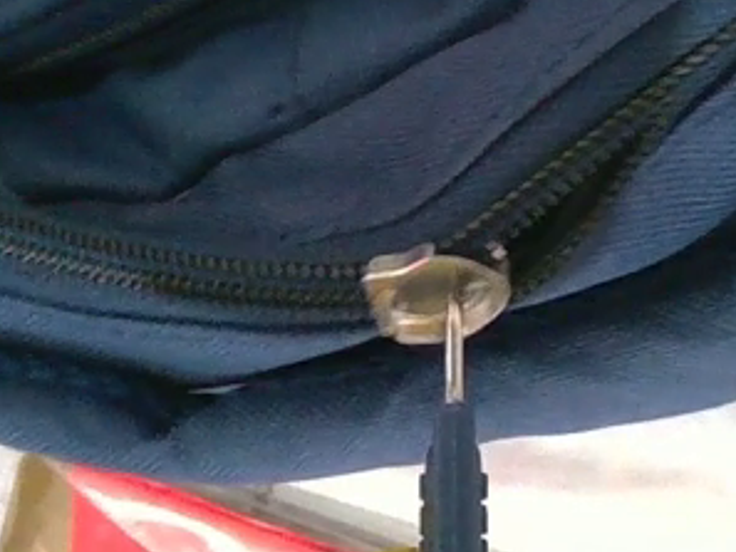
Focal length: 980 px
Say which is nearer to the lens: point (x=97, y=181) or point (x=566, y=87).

point (x=566, y=87)

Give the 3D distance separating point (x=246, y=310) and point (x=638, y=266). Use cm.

approximately 4.9 centimetres

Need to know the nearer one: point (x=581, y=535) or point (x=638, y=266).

point (x=638, y=266)

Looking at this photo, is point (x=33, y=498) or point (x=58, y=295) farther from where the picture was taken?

point (x=33, y=498)

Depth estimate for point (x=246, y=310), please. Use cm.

approximately 12.0 centimetres

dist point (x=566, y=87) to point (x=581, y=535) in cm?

approximately 9.7 centimetres

